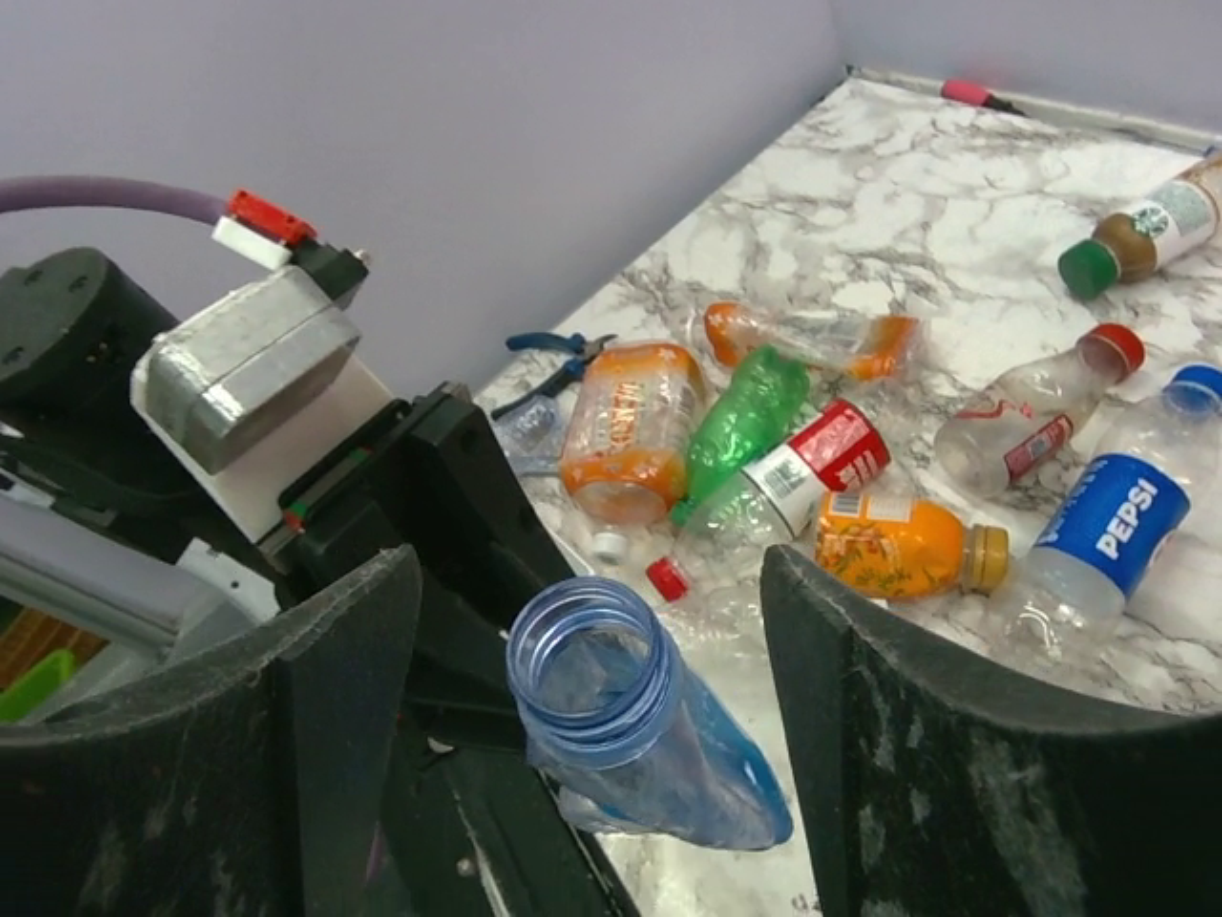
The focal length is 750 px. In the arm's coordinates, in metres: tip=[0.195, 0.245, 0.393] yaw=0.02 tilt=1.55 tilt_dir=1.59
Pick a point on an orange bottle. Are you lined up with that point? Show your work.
Orange bottle: pixel (888, 545)
Where the gripper would land, going straight down: (599, 575)
Error right in the picture ≈ 0.052 m
Error up in the picture ≈ 0.174 m
Picture right, in the arm's axes = (cos(yaw), sin(yaw)) = (cos(0.02), sin(0.02)) = (1.000, 0.020)
Picture up, in the arm's axes = (-sin(yaw), cos(yaw)) = (-0.020, 1.000)
Move = error right × picture right + error up × picture up = 0.052 × (1.000, 0.020) + 0.174 × (-0.020, 1.000) = (0.049, 0.175) m
Target = tip + move = (0.195, 0.245) + (0.049, 0.175) = (0.244, 0.420) m
Length of the move = √(0.049² + 0.175²) = 0.182 m
Lined up (within 0.02 m)? 0.182 ≥ 0.02, so no
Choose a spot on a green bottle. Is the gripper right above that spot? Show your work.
Green bottle: pixel (753, 415)
Where the gripper would land, going straight down: (599, 575)
Error right in the picture ≈ -0.018 m (measured parallel to the ground, though from here the point appears right of the landing spot)
Error up in the picture ≈ 0.315 m
Picture right, in the arm's axes = (cos(yaw), sin(yaw)) = (cos(0.02), sin(0.02)) = (1.000, 0.020)
Picture up, in the arm's axes = (-sin(yaw), cos(yaw)) = (-0.020, 1.000)
Move = error right × picture right + error up × picture up = -0.018 × (1.000, 0.020) + 0.315 × (-0.020, 1.000) = (-0.024, 0.315) m
Target = tip + move = (0.195, 0.245) + (-0.024, 0.315) = (0.171, 0.560) m
Length of the move = √((-0.024)² + 0.315²) = 0.316 m
Lined up (within 0.02 m)? 0.316 ≥ 0.02, so no
